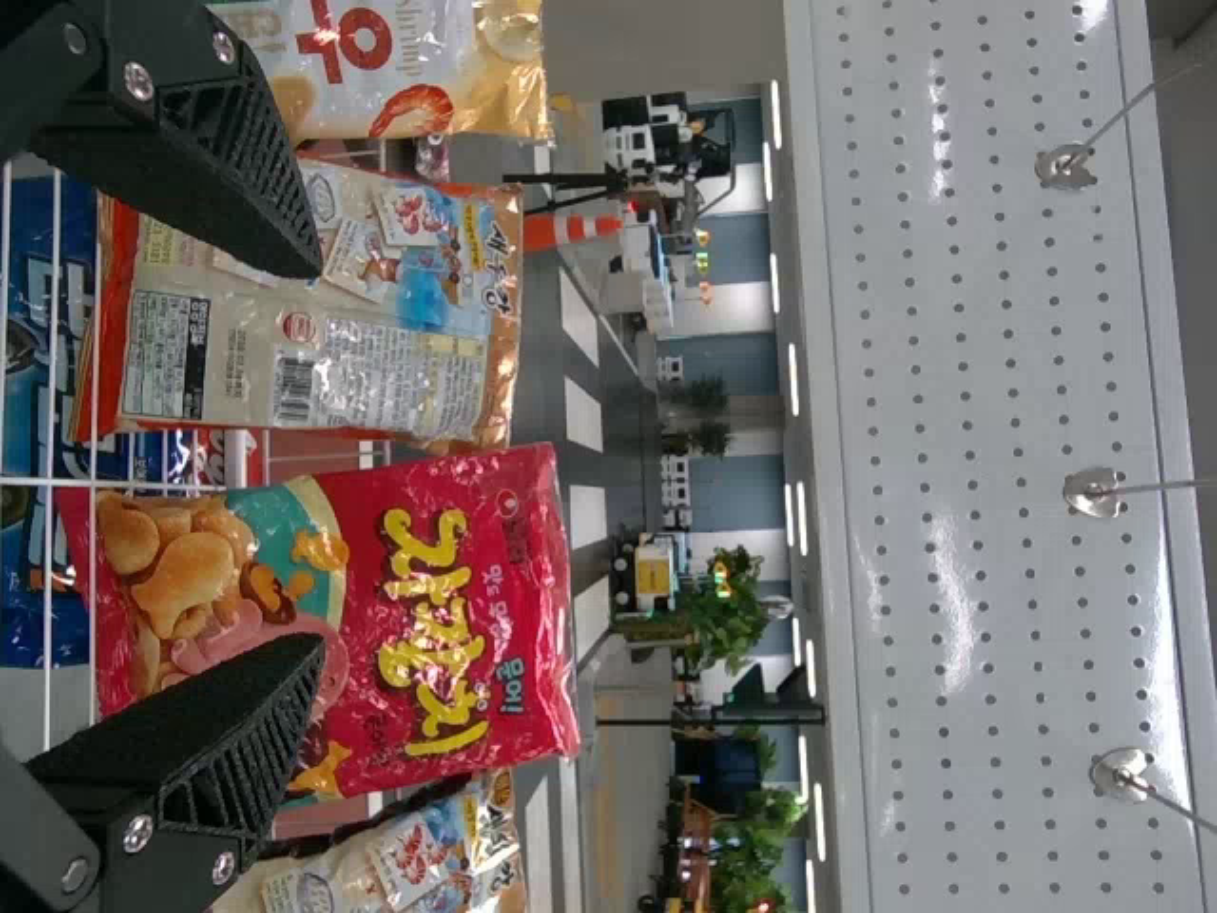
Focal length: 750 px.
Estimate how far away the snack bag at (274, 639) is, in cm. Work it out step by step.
Real size ≈ 23.0 cm
Opposite edges: (97, 659), (568, 606)
Size in the image = √((568 - 97)² + (659 - 606)²) = 474 px
Distance = focal length × real size / size in the image = 750 × 23.0 / 474 = 36.4 cm
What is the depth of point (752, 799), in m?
8.472
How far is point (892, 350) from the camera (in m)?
0.394
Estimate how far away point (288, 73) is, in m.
0.386
